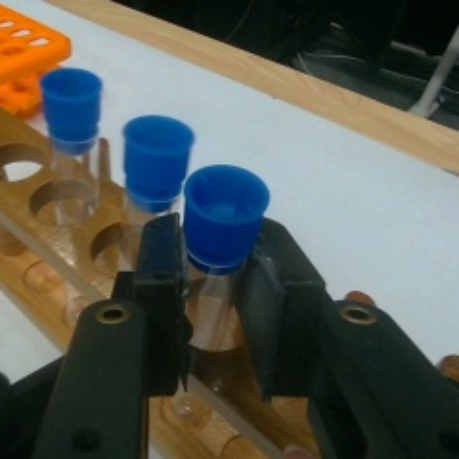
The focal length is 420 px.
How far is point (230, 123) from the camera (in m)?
0.320
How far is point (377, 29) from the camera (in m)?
1.472
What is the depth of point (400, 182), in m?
0.279
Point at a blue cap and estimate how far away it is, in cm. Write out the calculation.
Position in the image: (224, 190)
Endpoints: (226, 165), (226, 272)
Apparent size = 272 - 165 = 107 px
True size: about 2.0 cm
Distance from the camera = focal length * true size / apparent size = 420 * 2.0 / 107 = 7.9 cm
